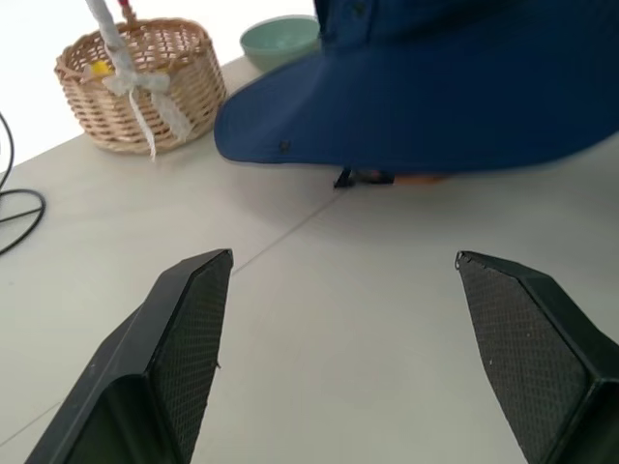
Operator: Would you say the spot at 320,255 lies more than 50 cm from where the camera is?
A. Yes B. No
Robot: B. No
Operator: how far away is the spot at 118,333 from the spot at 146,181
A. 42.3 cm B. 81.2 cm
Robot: A. 42.3 cm
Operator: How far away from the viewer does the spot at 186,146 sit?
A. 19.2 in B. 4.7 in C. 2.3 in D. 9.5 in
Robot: A. 19.2 in
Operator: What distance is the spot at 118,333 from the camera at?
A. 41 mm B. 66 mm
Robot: B. 66 mm
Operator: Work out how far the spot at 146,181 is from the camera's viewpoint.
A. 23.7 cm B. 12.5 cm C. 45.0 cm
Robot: C. 45.0 cm
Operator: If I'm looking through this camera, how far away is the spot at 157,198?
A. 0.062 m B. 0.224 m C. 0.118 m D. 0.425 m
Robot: D. 0.425 m
